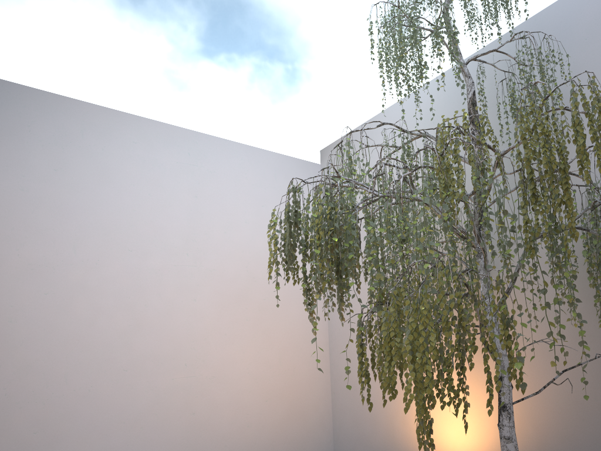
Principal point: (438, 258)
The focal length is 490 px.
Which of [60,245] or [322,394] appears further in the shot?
[322,394]

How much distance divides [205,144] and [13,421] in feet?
7.96

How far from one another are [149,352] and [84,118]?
70.8 inches

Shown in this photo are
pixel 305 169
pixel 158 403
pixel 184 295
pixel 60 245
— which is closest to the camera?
pixel 60 245

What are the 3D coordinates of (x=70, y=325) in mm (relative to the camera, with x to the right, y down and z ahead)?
(-2470, 448, 3317)

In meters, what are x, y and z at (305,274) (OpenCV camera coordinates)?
(-0.70, 0.08, 2.60)

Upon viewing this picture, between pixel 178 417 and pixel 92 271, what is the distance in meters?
1.23

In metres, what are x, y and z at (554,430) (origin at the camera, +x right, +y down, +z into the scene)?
(0.75, 1.09, 3.12)

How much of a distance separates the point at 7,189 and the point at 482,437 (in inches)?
142

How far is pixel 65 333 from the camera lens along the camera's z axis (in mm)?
3287

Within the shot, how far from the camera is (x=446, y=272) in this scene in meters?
1.84

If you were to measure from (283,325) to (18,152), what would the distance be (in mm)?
2271

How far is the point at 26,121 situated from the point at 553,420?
4.10 metres

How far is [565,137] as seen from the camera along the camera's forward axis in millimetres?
2154

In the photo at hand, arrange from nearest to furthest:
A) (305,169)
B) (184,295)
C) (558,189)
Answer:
(558,189)
(184,295)
(305,169)

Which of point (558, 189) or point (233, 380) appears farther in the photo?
point (233, 380)

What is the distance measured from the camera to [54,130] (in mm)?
3488

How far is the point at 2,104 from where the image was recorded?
330 cm

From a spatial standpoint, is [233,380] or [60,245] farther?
[233,380]

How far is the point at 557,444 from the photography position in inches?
122

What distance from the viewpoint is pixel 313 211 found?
2.66 m

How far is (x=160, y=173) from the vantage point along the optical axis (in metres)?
3.97

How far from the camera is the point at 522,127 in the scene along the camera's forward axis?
2067 mm
